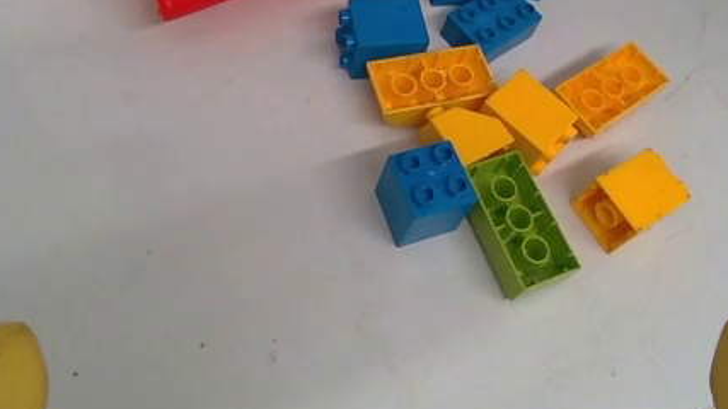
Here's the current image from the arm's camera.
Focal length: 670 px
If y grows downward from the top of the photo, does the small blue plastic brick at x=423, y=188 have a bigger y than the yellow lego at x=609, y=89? yes
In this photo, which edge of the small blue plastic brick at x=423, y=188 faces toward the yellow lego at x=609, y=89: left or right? right
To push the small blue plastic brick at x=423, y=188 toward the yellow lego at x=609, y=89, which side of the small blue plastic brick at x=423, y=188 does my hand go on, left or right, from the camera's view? left
